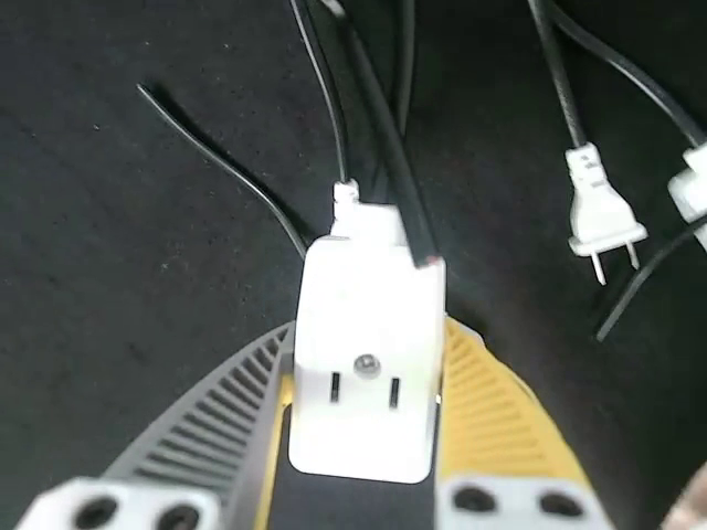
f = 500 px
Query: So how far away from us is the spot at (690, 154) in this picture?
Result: 0.176 m
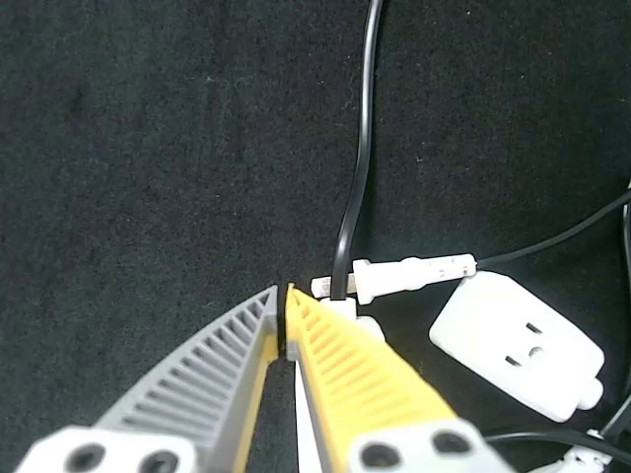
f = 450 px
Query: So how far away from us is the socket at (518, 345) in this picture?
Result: 0.135 m
